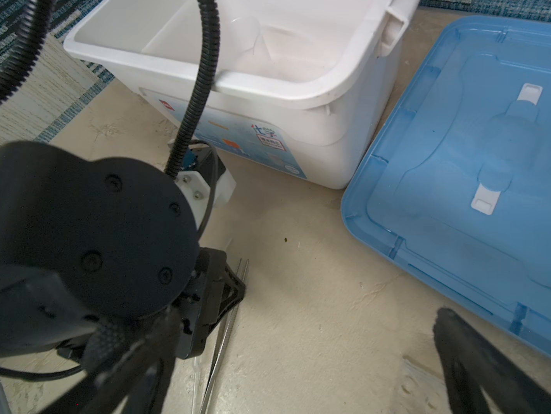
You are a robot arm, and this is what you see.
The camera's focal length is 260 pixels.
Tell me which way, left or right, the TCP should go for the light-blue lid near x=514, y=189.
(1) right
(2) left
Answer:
1
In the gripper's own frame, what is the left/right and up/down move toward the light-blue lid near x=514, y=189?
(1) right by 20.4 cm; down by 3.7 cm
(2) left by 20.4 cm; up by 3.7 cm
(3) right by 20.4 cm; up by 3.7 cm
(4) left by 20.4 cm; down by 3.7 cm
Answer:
1
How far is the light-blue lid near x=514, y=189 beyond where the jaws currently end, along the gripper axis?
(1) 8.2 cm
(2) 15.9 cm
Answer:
2
